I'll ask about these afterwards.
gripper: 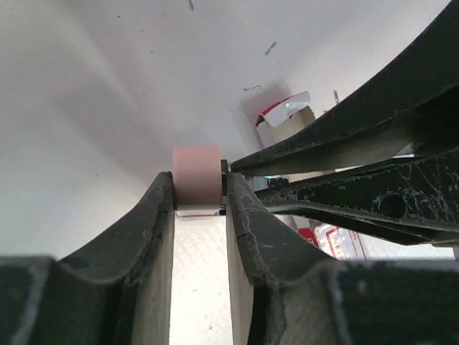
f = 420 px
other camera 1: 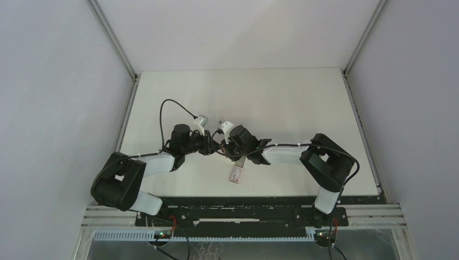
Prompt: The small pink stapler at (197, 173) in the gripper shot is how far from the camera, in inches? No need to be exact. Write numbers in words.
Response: Five inches

